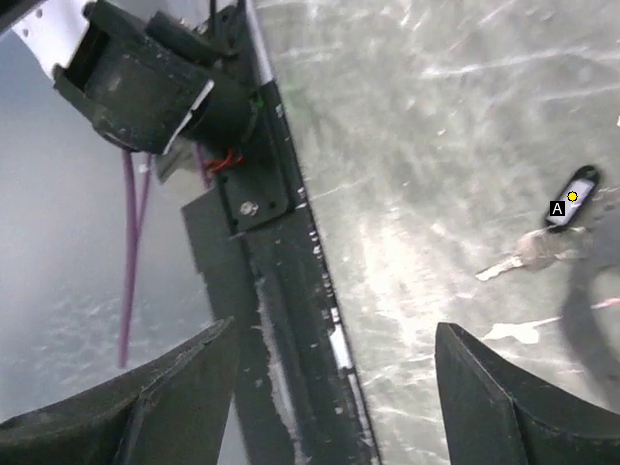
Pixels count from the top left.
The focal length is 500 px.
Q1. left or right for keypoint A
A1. Right.

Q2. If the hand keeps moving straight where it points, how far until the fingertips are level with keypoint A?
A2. 0.16 meters.

